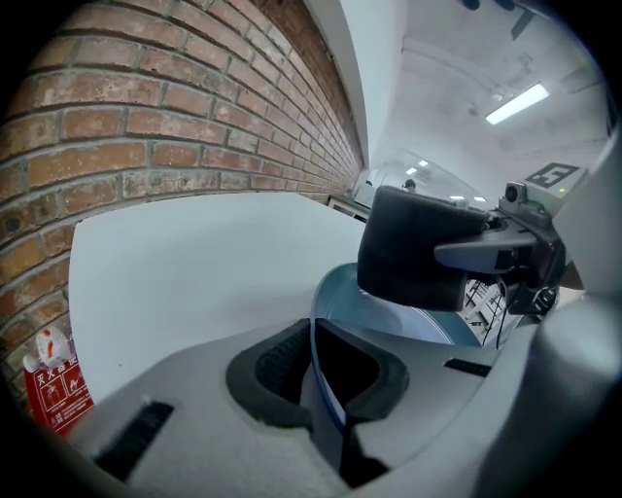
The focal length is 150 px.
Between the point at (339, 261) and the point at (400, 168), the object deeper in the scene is the point at (400, 168).
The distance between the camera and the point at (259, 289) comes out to 161 mm.
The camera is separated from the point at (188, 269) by 139 mm.
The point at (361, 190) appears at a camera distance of 1724 mm.
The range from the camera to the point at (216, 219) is 253 mm.
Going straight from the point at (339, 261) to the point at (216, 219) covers 254 mm.
